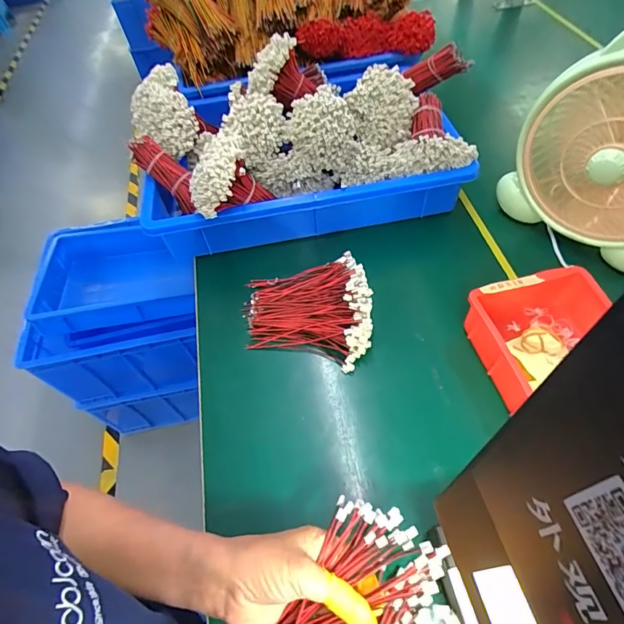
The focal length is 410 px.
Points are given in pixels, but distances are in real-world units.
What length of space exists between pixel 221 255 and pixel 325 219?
0.150 meters

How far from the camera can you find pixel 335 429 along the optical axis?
416 mm

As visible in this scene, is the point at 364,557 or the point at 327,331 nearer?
the point at 364,557

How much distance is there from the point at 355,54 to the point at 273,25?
0.162 metres

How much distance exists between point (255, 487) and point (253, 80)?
0.514m

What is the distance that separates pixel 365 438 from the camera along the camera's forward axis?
414 mm

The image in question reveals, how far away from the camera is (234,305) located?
0.507 m

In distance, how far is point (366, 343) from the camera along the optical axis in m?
0.459

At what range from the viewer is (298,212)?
521 mm

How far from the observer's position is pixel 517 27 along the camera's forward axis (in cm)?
103.1

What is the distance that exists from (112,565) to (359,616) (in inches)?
7.53

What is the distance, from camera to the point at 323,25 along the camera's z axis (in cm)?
67.9

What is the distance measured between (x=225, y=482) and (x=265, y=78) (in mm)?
501

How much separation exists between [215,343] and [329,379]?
142 millimetres

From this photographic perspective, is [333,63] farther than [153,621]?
Yes

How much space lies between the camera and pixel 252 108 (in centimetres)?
52.8

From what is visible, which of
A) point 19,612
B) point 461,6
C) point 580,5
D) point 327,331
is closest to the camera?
point 19,612

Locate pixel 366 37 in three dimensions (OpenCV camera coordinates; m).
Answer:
(0.095, -0.480, 0.712)

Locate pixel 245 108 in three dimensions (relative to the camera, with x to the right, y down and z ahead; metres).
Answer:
(-0.086, -0.265, 0.530)

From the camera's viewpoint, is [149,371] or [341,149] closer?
[341,149]

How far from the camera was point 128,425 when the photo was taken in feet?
3.820

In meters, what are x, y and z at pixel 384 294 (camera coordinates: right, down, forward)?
(0.097, -0.023, 0.549)

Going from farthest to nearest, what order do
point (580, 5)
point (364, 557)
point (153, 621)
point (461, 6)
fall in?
1. point (580, 5)
2. point (461, 6)
3. point (364, 557)
4. point (153, 621)
